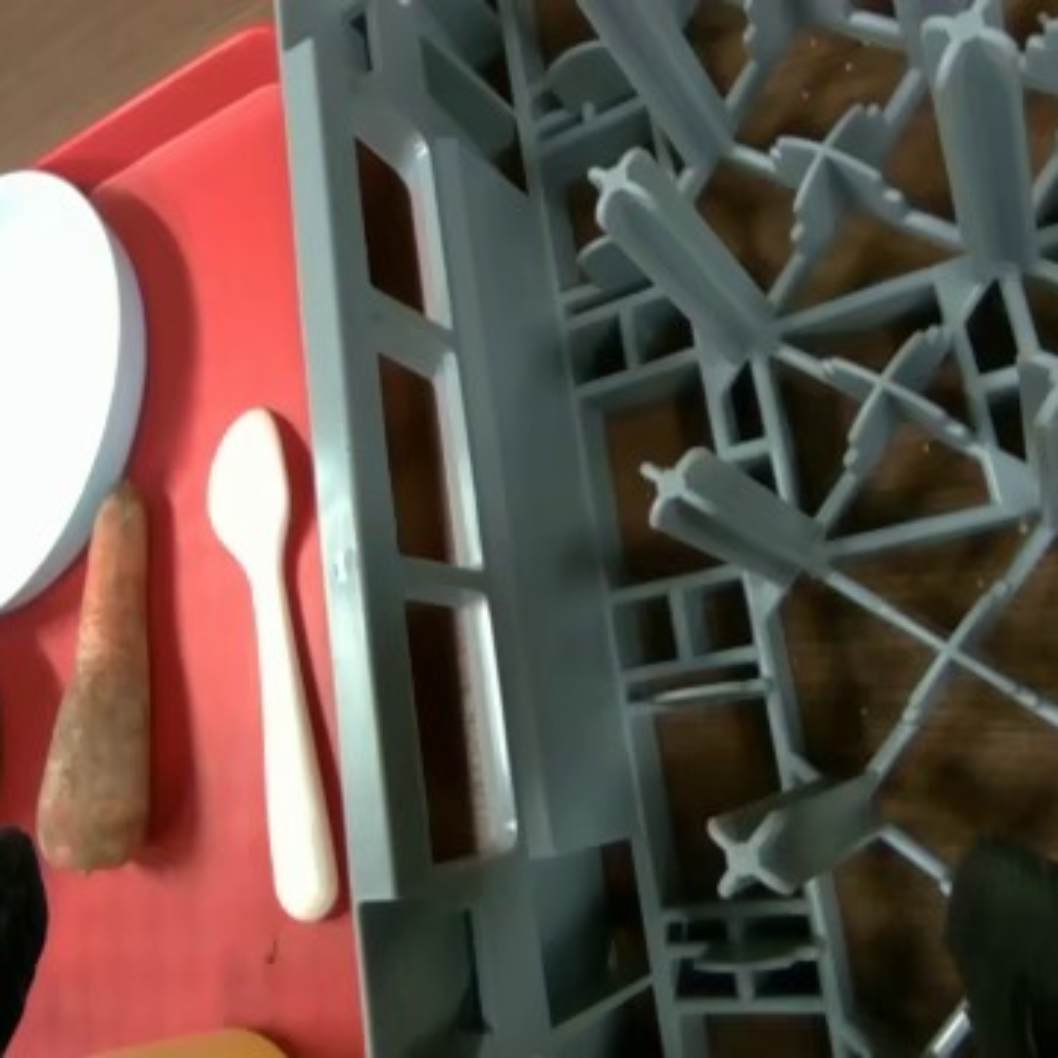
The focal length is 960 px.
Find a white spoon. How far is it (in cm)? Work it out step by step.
Position in the image: (248, 489)
Edges: (238, 417), (300, 919)
Size in the image = √((300 − 238)² + (919 − 417)²) = 506 px
Actual size ≈ 15.4 cm
Distance from the camera = focal length × actual size ÷ size in the image = 960 × 15.4 ÷ 506 = 29.2 cm
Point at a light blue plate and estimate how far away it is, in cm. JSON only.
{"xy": [7, 351], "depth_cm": 39.2}
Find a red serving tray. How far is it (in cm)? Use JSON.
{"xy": [174, 956], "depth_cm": 29.8}
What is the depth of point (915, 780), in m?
0.20
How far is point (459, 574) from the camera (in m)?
0.18
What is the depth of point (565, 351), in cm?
23.9
